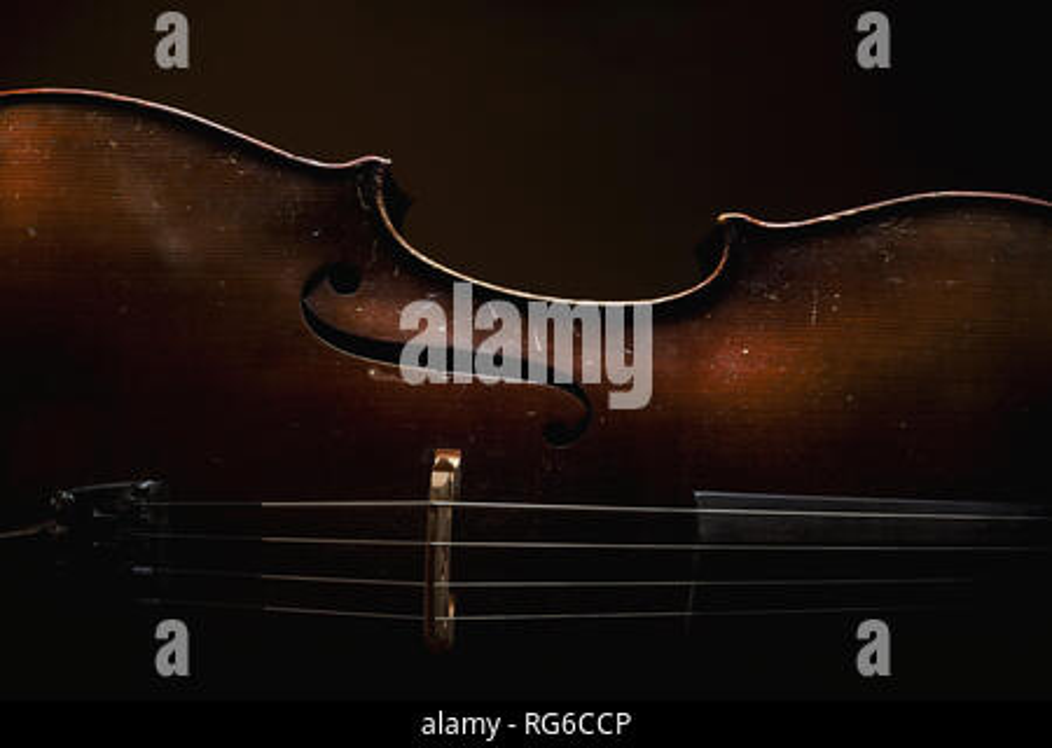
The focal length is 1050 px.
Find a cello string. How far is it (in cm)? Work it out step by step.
Pixel: (531, 580)
Opposite edges: (139, 573), (973, 580)
Size in the image = sqrt((973 - 139)**2 + (580 - 573)**2) = 834 px
True size ~ 37.5 cm
Depth = focal length * true size / size in the image = 1050 * 37.5 / 834 = 47.2 cm
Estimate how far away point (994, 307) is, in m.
0.488
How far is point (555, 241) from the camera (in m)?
0.616
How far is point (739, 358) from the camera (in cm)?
47.7
